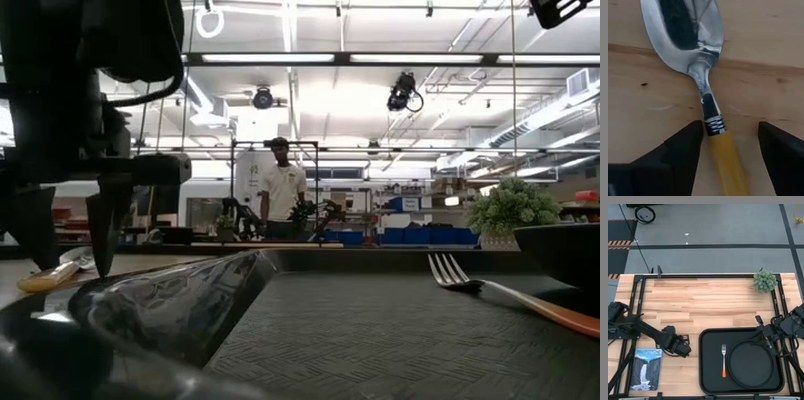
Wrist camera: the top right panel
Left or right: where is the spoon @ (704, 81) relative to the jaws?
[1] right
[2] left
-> [2]
